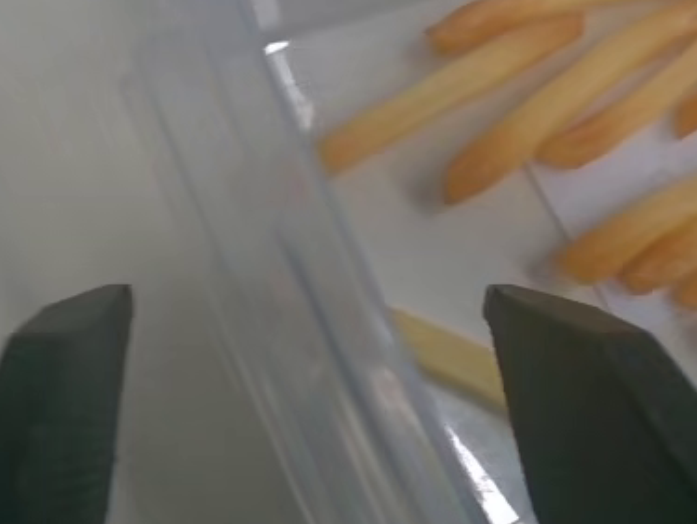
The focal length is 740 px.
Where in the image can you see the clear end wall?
(285, 281)

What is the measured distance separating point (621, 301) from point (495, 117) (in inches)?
1.84

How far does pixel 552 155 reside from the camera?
160 millimetres

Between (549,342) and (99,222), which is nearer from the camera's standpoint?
(549,342)

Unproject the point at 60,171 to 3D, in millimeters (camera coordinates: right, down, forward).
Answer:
(-57, -18, 140)

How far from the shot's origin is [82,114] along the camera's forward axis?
145mm

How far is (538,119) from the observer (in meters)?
0.157

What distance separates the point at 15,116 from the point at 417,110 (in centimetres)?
8.3

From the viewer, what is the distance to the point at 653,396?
0.231 ft

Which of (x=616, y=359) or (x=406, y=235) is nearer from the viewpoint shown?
(x=616, y=359)

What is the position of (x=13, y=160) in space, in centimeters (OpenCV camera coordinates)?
(-6.7, -2.0, 14.0)

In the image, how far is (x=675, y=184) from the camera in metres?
0.162

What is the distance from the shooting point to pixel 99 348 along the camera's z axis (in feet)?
0.275

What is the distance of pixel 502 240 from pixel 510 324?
6.0cm

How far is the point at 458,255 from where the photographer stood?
151mm

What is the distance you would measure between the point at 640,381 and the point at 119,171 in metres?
0.105

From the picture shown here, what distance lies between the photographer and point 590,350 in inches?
3.06
